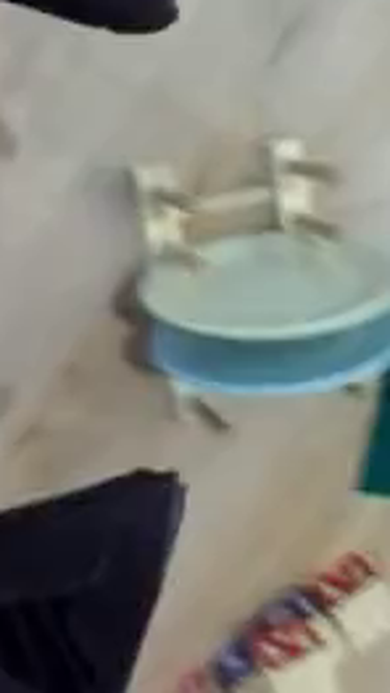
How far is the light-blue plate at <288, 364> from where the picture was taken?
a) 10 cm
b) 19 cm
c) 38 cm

c) 38 cm

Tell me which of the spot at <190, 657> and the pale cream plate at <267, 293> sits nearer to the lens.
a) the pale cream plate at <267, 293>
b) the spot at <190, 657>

a) the pale cream plate at <267, 293>

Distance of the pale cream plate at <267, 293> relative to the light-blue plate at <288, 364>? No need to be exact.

3 cm

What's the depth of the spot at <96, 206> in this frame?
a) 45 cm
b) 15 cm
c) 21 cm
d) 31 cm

a) 45 cm

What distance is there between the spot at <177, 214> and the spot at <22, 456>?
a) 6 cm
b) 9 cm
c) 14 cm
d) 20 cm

c) 14 cm

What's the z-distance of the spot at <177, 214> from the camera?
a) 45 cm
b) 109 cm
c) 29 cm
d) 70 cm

a) 45 cm

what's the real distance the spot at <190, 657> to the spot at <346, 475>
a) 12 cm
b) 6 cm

a) 12 cm

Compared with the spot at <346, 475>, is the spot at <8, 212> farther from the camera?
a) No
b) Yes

a) No

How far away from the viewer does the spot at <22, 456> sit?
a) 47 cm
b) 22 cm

a) 47 cm

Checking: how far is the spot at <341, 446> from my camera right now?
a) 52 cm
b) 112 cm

a) 52 cm

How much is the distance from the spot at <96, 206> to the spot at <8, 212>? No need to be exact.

4 cm

